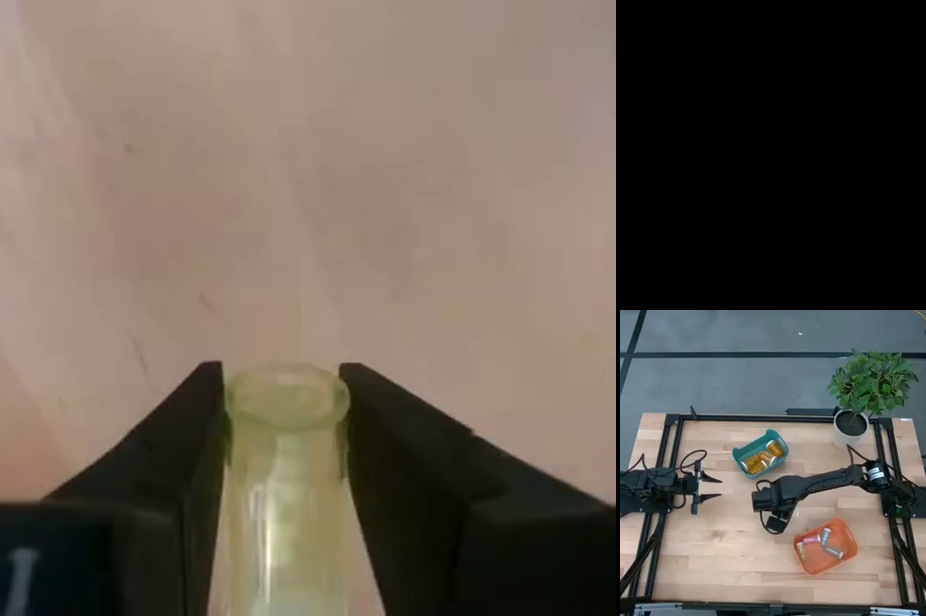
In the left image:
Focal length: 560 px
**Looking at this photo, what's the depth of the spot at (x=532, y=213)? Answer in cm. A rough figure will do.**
About 16 cm from the camera.

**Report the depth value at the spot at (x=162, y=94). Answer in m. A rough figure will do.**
It's roughly 0.13 m from the lens.

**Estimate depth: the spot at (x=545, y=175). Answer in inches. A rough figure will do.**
About 6 in.

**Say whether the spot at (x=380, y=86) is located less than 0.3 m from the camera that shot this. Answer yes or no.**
Yes.

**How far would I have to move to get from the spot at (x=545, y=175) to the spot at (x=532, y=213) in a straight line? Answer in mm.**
Looks like 10 mm.

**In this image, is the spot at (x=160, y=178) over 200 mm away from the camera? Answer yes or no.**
No.

